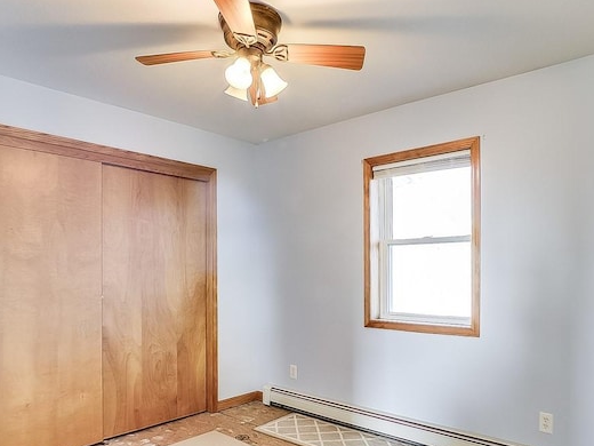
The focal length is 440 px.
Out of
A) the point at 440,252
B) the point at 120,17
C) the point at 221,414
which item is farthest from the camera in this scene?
the point at 221,414

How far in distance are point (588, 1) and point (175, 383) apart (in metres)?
3.60

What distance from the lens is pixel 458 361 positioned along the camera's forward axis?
2.87 metres

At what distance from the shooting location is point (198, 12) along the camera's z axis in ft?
6.70

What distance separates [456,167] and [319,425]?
85.2 inches

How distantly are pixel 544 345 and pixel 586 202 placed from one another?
33.4 inches

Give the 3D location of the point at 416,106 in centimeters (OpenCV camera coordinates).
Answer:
(86, -84, 318)

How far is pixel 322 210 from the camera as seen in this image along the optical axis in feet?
12.2

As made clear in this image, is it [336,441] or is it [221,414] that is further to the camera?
[221,414]

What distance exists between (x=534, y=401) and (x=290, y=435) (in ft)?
5.37

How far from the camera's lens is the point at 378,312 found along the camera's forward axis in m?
3.40

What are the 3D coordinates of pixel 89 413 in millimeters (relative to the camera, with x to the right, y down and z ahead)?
(-1414, 1298, 3062)

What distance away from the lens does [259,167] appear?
14.0 ft

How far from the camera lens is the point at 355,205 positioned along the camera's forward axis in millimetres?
3499

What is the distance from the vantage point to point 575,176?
8.19 ft

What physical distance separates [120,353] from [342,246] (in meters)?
1.84

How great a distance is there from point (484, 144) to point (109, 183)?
8.61 feet

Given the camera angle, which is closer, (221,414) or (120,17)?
(120,17)

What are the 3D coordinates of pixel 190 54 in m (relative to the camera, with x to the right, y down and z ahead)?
(-0.49, -0.77, 2.02)

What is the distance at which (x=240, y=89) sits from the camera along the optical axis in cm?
226

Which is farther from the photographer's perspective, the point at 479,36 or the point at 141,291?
the point at 141,291

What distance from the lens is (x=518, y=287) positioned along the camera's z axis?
2.66m

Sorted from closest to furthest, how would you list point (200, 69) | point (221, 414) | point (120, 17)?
point (120, 17), point (200, 69), point (221, 414)
